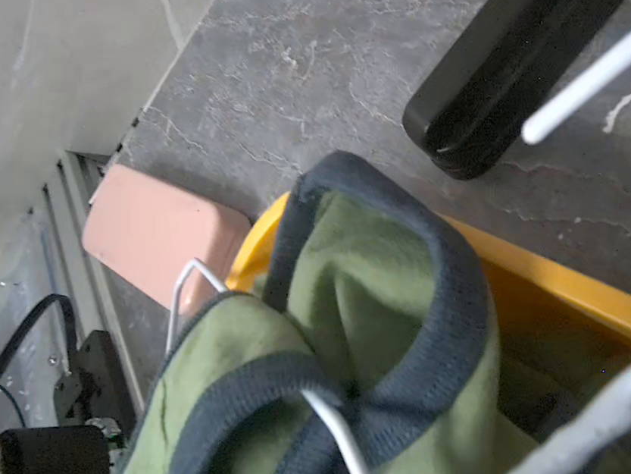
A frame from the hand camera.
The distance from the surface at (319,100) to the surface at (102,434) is 248 millimetres.
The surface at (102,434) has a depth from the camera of 377 millimetres.
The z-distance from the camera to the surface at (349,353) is 140 millimetres.
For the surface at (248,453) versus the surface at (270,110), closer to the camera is the surface at (248,453).
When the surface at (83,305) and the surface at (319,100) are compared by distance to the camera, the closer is the surface at (319,100).
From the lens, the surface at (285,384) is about 123 millimetres away.
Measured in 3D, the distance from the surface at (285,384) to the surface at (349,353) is 23 millimetres.
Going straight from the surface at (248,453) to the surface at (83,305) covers 385 millimetres.
